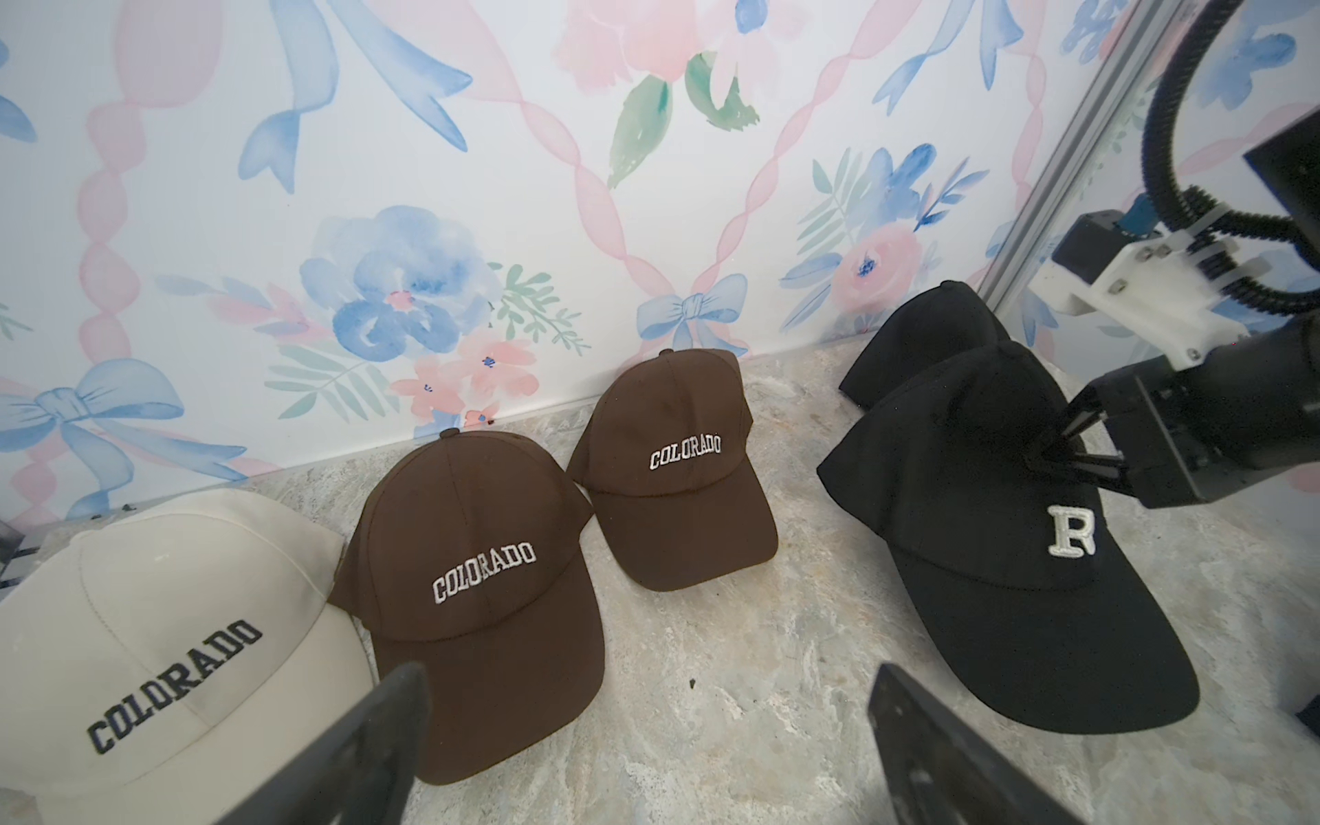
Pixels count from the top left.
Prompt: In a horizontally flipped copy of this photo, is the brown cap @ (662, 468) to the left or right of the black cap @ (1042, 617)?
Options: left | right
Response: right

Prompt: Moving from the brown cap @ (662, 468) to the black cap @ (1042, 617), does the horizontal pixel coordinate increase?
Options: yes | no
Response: yes

